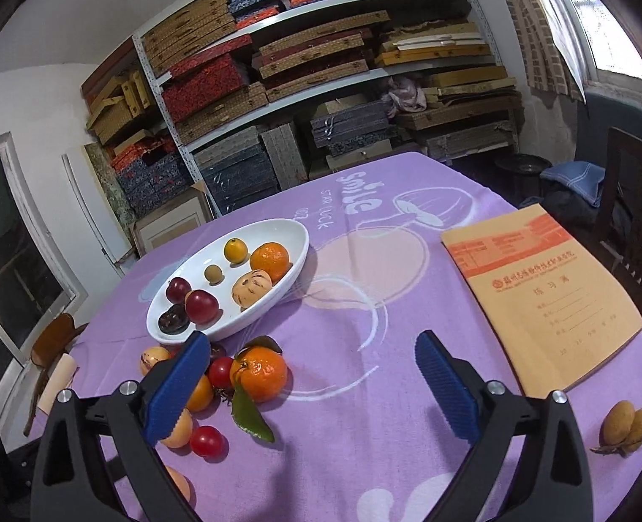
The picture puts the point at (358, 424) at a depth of 15.0 cm.
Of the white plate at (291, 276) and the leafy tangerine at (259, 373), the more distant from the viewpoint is the white plate.
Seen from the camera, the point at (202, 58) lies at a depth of 85.2 cm.
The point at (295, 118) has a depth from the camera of 131.5 cm.
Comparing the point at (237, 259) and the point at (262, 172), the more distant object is the point at (262, 172).
